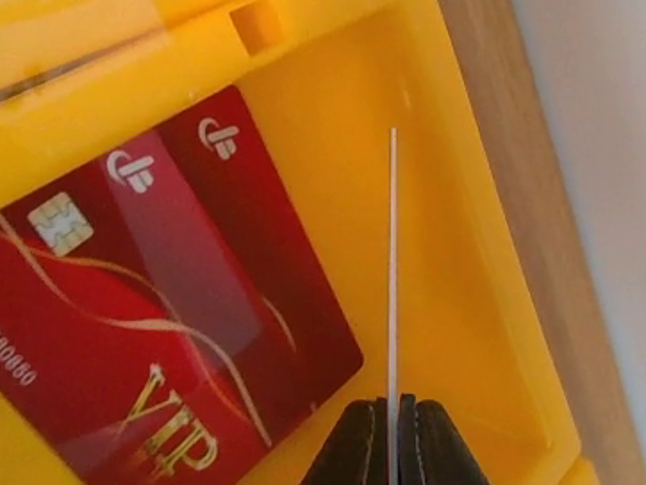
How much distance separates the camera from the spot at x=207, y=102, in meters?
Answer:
0.157 meters
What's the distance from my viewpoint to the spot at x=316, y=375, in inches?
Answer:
7.3 inches
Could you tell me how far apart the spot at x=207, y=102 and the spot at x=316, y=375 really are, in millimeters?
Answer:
75 millimeters
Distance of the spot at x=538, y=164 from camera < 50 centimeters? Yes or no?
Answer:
yes
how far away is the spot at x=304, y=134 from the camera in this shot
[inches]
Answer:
5.9 inches
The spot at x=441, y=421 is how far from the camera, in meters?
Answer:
0.083 meters
